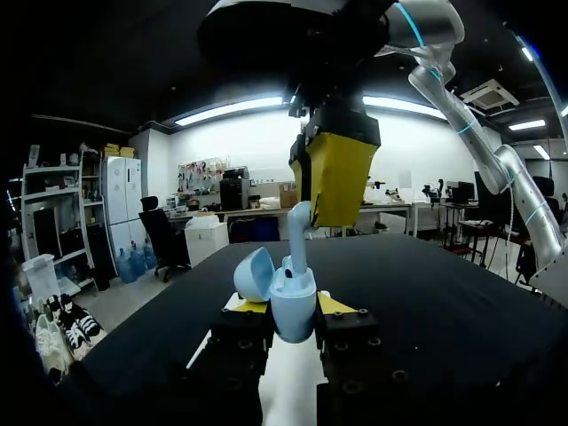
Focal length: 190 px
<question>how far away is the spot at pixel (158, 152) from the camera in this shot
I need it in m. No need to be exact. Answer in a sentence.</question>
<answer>The distance between the lens and the spot at pixel (158, 152) is 2.77 m.</answer>
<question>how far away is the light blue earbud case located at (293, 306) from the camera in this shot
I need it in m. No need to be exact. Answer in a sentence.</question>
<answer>The distance between the lens and the light blue earbud case located at (293, 306) is 0.09 m.</answer>
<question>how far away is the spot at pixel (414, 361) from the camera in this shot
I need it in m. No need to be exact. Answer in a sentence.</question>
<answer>The distance between the lens and the spot at pixel (414, 361) is 0.12 m.</answer>
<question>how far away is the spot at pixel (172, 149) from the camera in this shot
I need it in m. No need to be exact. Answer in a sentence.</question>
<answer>The distance between the lens and the spot at pixel (172, 149) is 3.06 m.</answer>
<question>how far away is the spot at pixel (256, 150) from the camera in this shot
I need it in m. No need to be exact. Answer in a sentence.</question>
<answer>The distance between the lens and the spot at pixel (256, 150) is 3.00 m.</answer>
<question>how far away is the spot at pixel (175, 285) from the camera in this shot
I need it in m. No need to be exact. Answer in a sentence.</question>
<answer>The distance between the lens and the spot at pixel (175, 285) is 0.33 m.</answer>
